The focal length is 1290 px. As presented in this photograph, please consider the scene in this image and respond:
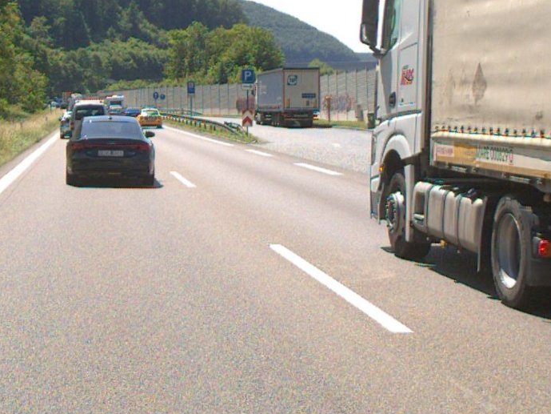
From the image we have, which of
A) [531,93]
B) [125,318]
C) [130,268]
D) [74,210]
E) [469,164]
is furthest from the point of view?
[74,210]

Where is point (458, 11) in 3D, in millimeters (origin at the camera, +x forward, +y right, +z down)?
(12254, 1699, -1737)

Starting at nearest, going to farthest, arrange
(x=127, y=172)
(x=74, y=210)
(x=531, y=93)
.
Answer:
(x=531, y=93) < (x=74, y=210) < (x=127, y=172)

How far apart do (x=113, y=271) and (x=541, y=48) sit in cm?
465

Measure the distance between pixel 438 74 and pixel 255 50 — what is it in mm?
49497

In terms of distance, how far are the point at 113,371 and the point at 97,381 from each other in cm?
23

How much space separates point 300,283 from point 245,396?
15.5 feet

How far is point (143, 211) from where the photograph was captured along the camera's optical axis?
19.9 meters

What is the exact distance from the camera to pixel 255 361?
816 cm

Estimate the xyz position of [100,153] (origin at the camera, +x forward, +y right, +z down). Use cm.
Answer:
(2576, -351, -102)

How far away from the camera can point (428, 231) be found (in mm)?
13527

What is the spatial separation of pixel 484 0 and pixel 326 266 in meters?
3.28

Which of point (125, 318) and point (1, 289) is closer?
point (125, 318)

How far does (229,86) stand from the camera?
62185mm

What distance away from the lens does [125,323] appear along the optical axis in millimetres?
9444

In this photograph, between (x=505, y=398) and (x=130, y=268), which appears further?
(x=130, y=268)

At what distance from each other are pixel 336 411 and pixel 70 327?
322 cm

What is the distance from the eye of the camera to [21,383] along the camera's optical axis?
7.27 meters

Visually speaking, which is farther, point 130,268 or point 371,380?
point 130,268

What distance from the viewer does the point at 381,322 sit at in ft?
32.3

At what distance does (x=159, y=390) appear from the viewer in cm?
727

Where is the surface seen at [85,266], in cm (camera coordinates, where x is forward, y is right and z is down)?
(1299, -191, 58)

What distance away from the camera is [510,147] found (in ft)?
35.8
